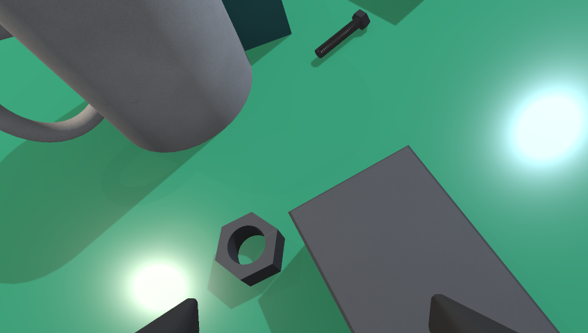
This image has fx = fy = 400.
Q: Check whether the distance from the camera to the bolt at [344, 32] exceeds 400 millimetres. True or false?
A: false
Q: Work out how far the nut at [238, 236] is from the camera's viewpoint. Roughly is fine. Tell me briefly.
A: It's roughly 178 millimetres from the lens.
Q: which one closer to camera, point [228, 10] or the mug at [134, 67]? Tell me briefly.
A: The nearer one is the mug at [134, 67].
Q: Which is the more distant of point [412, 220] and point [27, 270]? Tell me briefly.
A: Point [27, 270] is the farther one.
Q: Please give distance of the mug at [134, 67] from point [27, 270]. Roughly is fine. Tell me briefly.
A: About 124 millimetres.
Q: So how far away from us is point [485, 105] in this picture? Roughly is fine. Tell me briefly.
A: About 189 millimetres from the camera.
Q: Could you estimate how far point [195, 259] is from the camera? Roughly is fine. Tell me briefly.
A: It's about 185 millimetres away.
